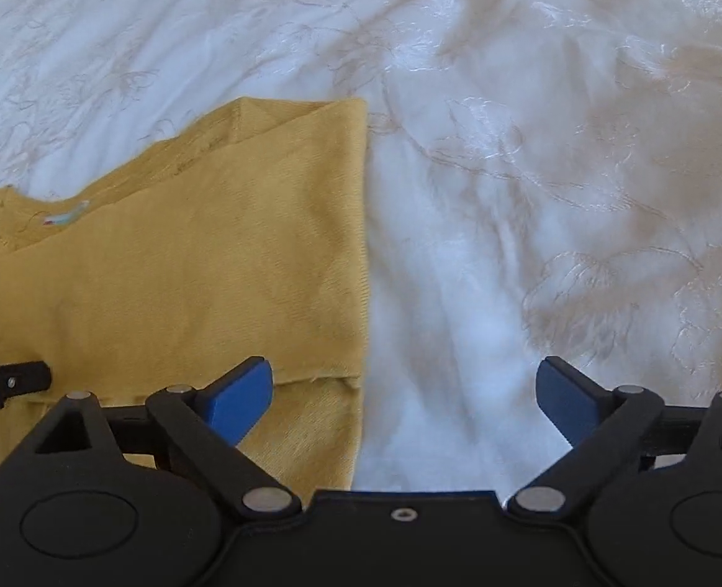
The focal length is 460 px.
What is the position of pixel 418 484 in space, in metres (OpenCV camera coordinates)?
(0.021, 0.077, 0.173)

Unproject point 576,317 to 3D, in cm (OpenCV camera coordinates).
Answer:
(9.1, 1.1, 18.2)

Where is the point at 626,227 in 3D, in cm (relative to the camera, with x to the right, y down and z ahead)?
(11.9, -2.9, 18.3)

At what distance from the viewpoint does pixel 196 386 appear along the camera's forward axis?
0.206 meters

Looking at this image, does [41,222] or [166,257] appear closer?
[166,257]

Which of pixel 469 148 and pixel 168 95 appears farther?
pixel 168 95

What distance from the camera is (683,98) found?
18.5 centimetres

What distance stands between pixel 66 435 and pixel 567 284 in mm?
188

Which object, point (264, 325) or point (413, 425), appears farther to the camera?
point (264, 325)

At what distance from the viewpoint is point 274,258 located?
0.220 meters

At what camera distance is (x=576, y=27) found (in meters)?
0.240

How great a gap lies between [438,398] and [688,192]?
0.148 meters

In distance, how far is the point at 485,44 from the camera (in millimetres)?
253

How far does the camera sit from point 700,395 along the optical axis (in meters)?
0.147

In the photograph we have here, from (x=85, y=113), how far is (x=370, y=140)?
0.265 meters

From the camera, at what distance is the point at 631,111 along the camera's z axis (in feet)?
0.664

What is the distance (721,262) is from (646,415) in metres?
0.128

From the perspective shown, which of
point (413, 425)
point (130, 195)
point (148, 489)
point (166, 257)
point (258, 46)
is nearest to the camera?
point (148, 489)

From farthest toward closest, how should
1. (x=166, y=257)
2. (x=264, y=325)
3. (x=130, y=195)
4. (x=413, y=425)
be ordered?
(x=130, y=195) → (x=166, y=257) → (x=264, y=325) → (x=413, y=425)

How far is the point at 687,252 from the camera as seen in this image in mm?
163

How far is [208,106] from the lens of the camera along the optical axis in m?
0.284

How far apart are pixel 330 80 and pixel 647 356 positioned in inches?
9.21

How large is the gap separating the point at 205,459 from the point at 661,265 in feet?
0.613
